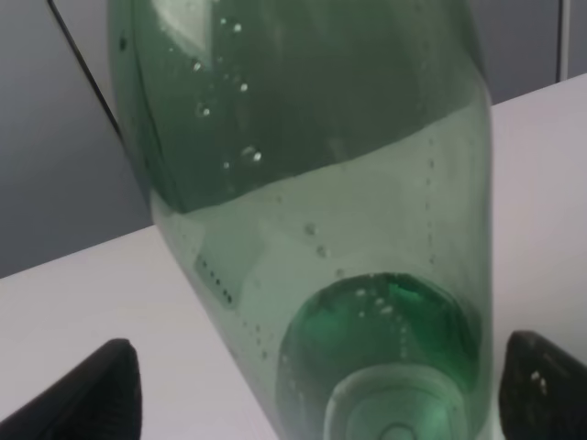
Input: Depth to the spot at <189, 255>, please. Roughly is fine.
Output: 13 in
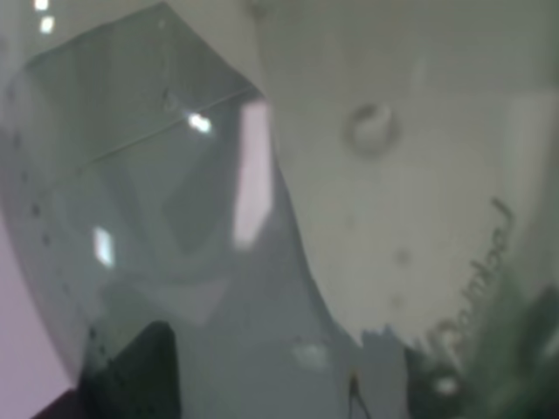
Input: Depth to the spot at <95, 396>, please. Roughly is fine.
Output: 4 in
